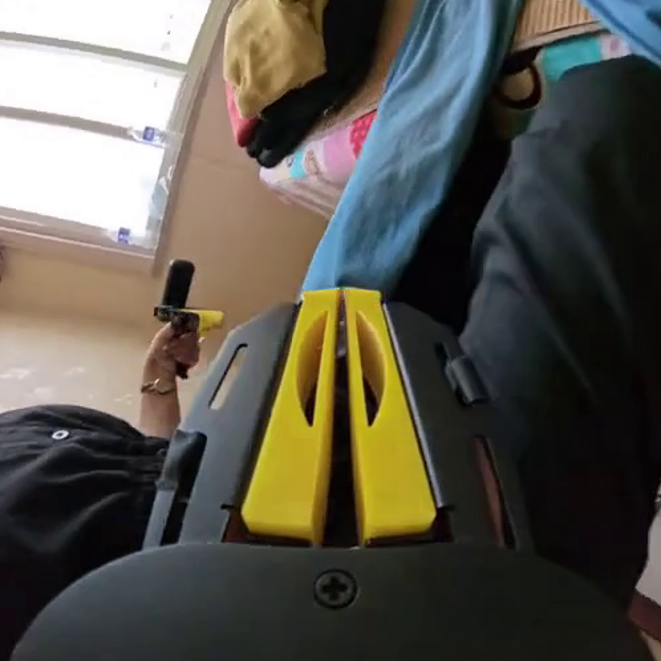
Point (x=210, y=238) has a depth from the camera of 58.8 inches.
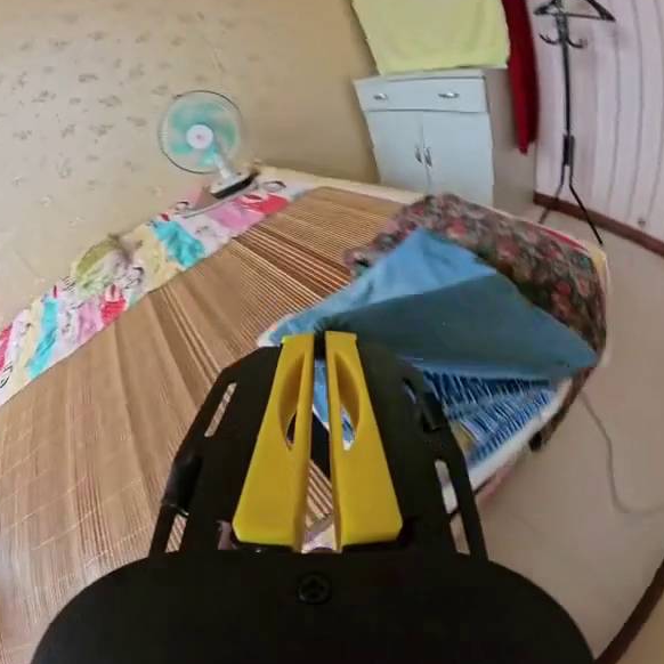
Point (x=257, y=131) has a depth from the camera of 56.4 inches.
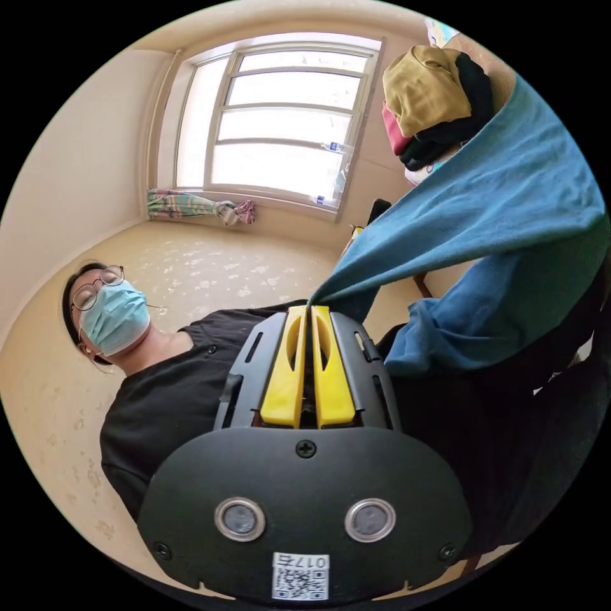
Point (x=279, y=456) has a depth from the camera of 1.7 inches.
